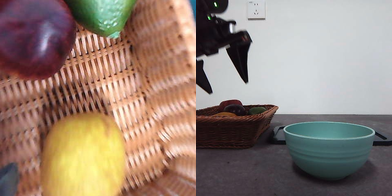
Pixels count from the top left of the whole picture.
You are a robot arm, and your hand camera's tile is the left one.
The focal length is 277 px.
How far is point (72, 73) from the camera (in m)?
0.23
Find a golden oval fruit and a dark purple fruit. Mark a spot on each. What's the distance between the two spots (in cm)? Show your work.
Golden oval fruit: at (82, 163), depth: about 17.7 cm
Dark purple fruit: at (30, 30), depth: about 16.4 cm
Offset across the image: about 8.6 cm
Depth offset = 17.7 - 16.4 = 1.3 cm
Straight-line distance = sqrt(offset across the image^2 + depth offset^2) = sqrt(8.6^2 + 1.3^2) = 8.7 cm
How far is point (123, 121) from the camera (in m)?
0.24
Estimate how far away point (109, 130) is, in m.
0.19
